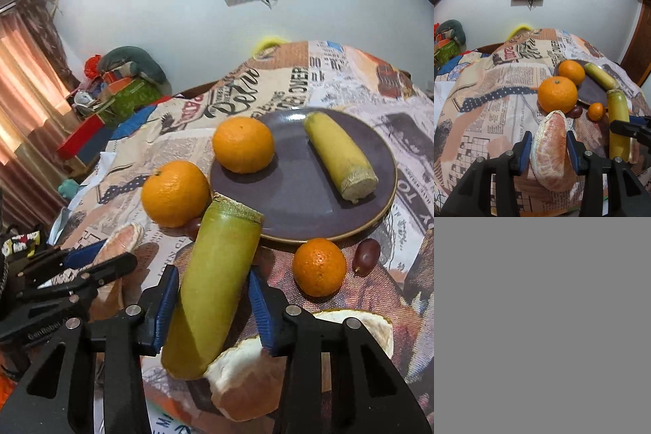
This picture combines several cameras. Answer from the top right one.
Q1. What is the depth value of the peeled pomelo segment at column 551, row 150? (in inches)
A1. 3.8 in.

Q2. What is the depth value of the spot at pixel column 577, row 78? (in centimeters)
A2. 20.1 cm.

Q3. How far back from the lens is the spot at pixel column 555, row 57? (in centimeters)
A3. 33.6 cm.

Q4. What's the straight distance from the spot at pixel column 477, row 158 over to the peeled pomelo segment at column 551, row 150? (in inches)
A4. 2.8 in.

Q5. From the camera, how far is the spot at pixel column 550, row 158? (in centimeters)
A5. 9.5 cm.

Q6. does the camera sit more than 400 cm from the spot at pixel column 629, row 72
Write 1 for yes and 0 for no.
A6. 0

